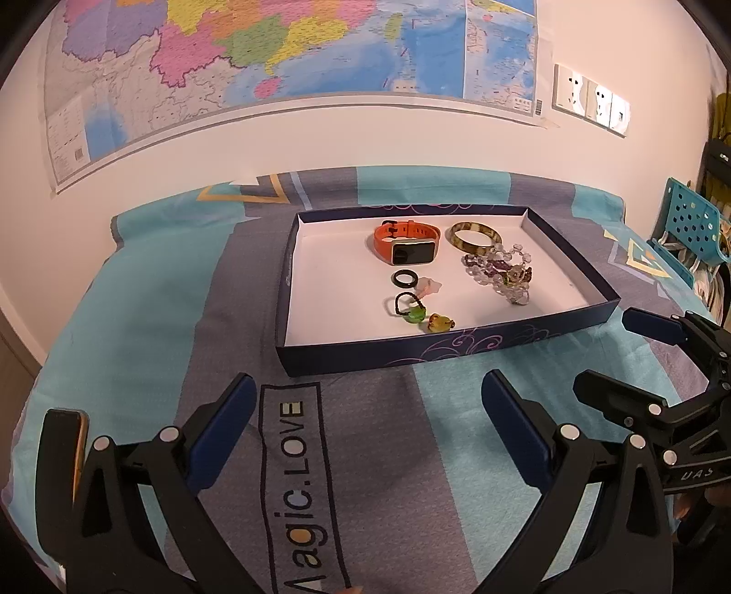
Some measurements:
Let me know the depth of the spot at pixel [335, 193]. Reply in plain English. Estimated at 0.384 m.
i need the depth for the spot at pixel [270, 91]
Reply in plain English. Roughly 0.290 m.
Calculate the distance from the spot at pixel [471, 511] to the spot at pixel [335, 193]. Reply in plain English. 0.393 m
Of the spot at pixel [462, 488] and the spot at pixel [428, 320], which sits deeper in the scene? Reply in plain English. The spot at pixel [428, 320] is further away.
